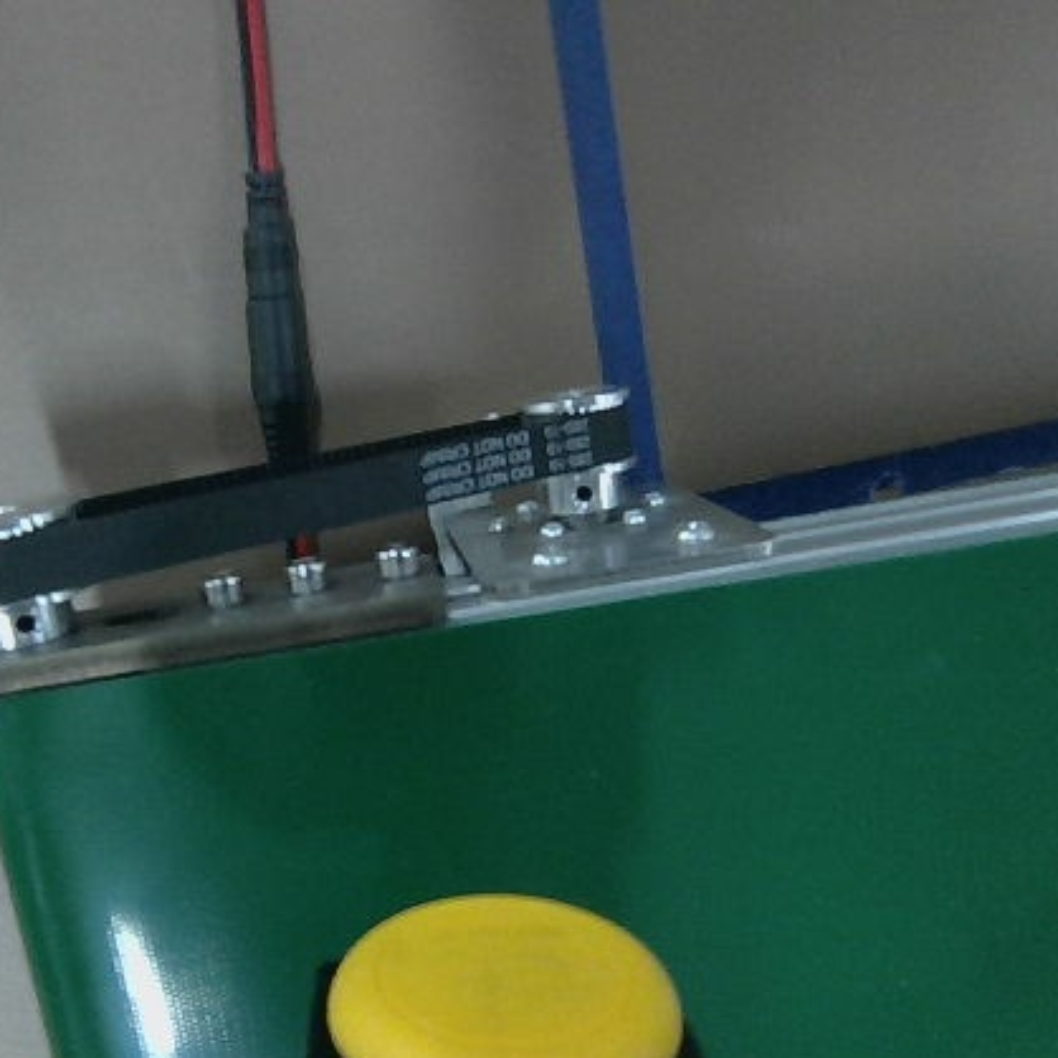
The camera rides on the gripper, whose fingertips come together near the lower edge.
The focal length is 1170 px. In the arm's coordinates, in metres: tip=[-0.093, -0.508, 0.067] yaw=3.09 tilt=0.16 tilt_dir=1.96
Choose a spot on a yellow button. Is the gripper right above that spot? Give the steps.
Yellow button: pixel (492, 1011)
Going straight down, the gripper lands at: (429, 792)
Offset right in the image ≈ -0.002 m
Offset up in the image ≈ 0.020 m, after correcting for the viewing angle (in raw pixels, the point is below the landing spot)
Image right, in the arm's axes = (cos(yaw), sin(yaw)) = (cos(3.09), sin(3.09)) = (-0.999, 0.052)
Image up, in the arm's axes = (-sin(yaw), cos(yaw)) = (-0.052, -0.999)
Move = offset right * image right + offset up * image up = -0.002 * (-0.999, 0.052) + 0.020 * (-0.052, -0.999) = (0.001, -0.020) m
Goal = tip + move = (-0.093, -0.508) + (0.001, -0.020) = (-0.092, -0.528) m
Distance to move = sqrt(0.001^2 + (-0.020)^2) = 0.02002 m
Lined up (within 0.02 m)? 0.02002 >= 0.02, so no
